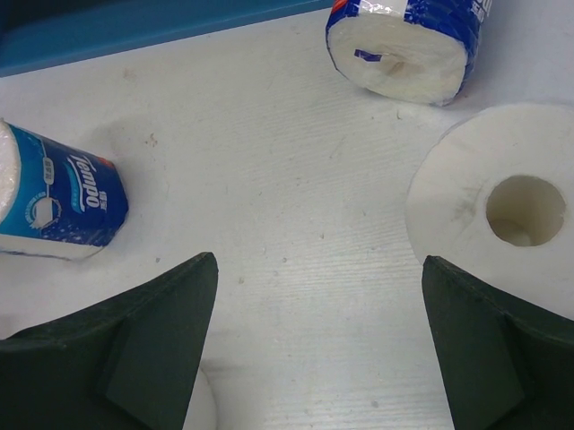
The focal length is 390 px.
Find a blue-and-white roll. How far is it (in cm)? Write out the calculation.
Pixel: (401, 42)
Endpoints: (329, 52), (476, 52)
Span in pixels = 476 - 329 = 147 px
Physical span ~ 10.1 cm
Distance = focal length * physical span / span in pixels = 390 * 10.1 / 147 = 26.8 cm
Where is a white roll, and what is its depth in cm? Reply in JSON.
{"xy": [536, 203], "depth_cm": 20.7}
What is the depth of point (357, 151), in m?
0.33
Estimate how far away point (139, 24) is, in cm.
43.6
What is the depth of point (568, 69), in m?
0.29
